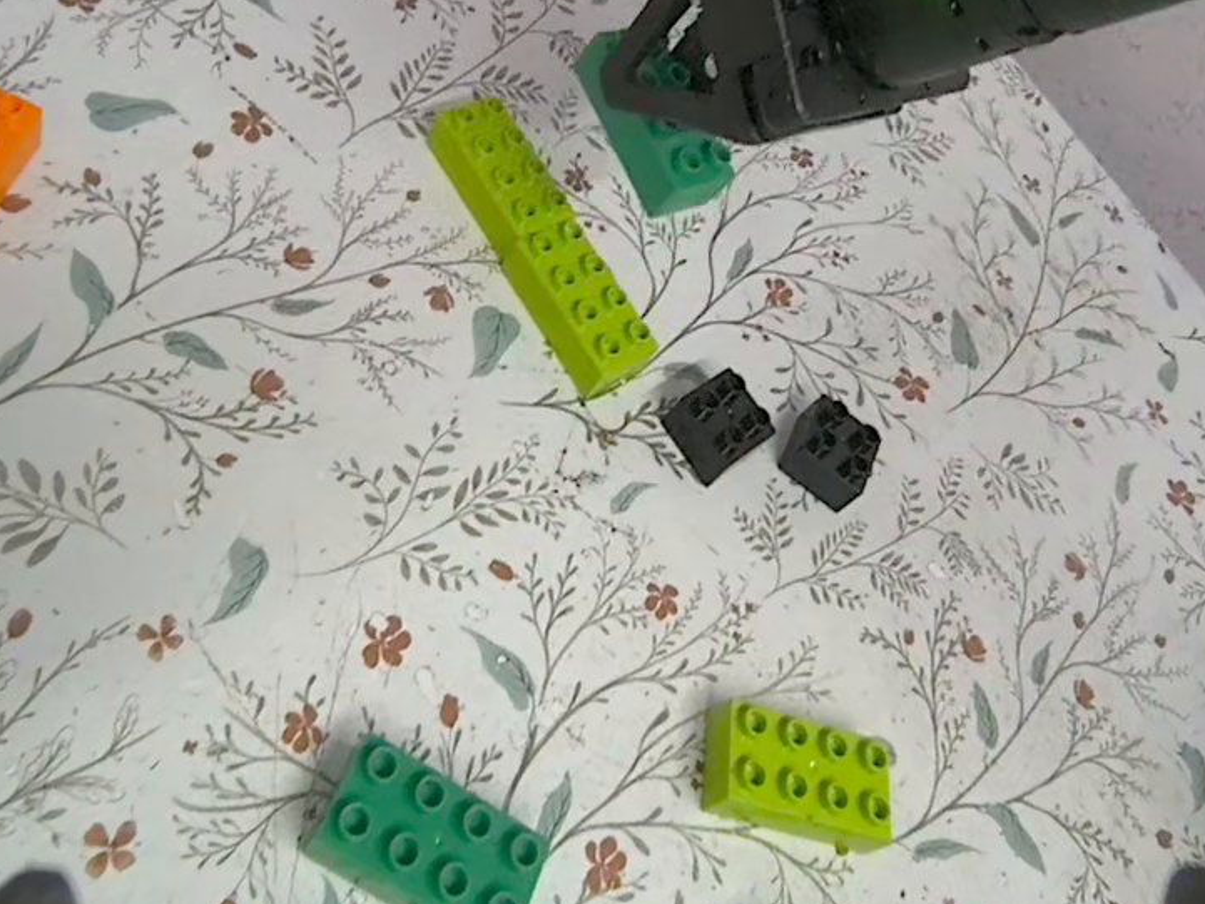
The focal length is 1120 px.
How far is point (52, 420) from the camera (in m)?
0.357
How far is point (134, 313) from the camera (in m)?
0.387
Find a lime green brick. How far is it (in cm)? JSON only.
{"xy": [796, 776], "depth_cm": 37.7}
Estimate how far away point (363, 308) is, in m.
0.424
